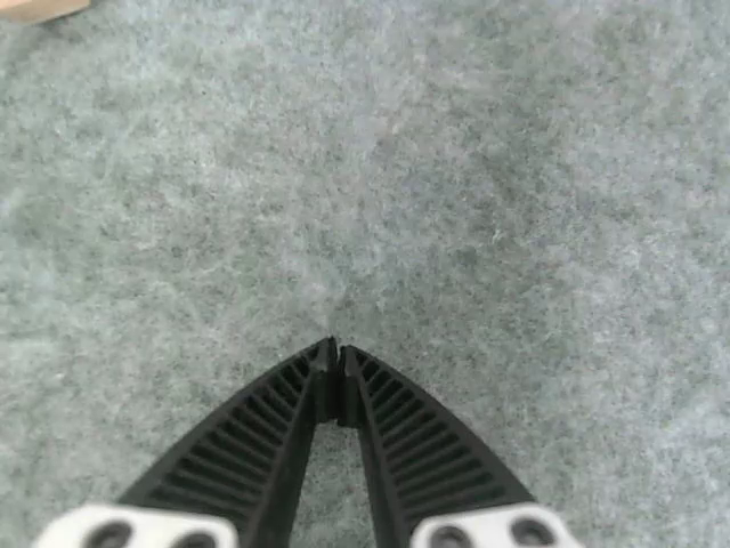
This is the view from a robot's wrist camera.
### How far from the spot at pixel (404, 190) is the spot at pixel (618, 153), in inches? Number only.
2.4

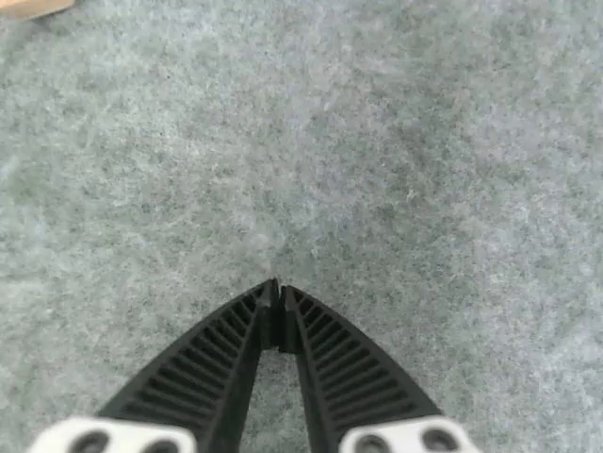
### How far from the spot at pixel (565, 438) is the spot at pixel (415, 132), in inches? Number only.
4.2

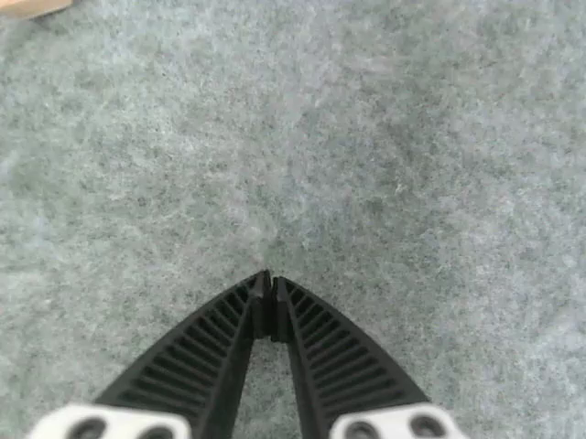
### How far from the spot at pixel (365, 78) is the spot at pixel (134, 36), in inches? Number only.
3.1

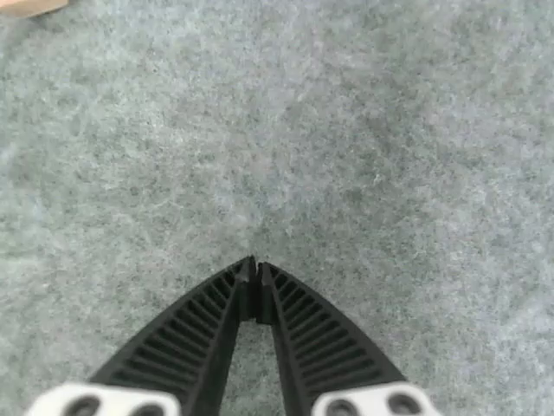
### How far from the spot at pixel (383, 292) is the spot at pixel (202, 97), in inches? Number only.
3.6

